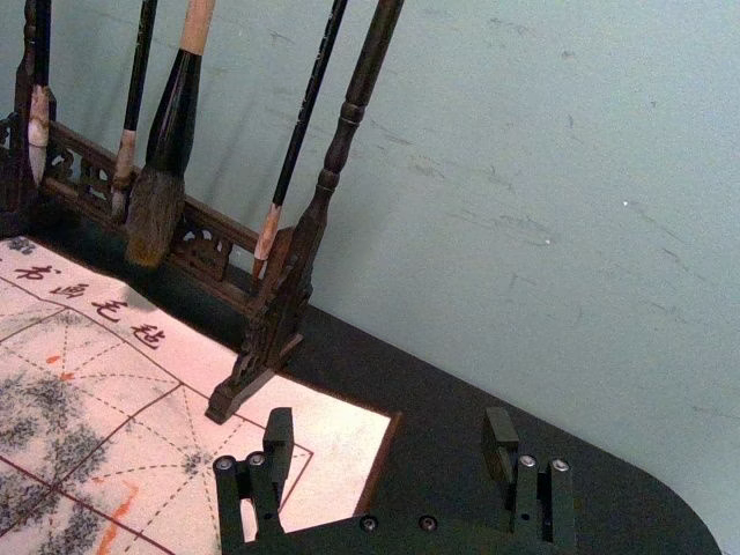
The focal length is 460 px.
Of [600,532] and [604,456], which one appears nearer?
[600,532]

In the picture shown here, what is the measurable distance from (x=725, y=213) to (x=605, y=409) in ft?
0.61

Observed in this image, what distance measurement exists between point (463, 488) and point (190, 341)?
0.742ft

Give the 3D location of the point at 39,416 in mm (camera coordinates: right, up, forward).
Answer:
(-182, -77, 250)

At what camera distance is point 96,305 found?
1.094ft

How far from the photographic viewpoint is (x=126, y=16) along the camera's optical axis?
42.6 centimetres

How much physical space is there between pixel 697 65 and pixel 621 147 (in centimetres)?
6.8

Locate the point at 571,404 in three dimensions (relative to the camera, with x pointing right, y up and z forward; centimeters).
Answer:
(18.4, -11.4, 40.8)

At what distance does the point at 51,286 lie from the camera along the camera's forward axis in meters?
0.34

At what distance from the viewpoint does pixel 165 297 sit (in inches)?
14.88

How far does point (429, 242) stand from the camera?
0.40 m

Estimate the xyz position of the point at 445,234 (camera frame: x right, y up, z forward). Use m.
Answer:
(0.068, 0.038, 0.396)

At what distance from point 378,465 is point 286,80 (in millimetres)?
324

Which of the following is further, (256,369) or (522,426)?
(522,426)

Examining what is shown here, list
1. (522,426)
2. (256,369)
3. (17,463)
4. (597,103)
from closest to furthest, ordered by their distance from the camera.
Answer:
(17,463) → (256,369) → (597,103) → (522,426)

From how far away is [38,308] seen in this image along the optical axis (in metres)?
0.32

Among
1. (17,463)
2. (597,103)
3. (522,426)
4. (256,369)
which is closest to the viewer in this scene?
(17,463)

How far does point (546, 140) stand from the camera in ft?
1.16

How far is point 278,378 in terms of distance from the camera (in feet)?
1.12

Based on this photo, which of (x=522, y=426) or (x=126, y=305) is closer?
(x=126, y=305)

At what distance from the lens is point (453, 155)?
14.79 inches

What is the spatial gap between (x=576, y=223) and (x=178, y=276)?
34.4 cm

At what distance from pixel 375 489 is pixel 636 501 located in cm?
23.1
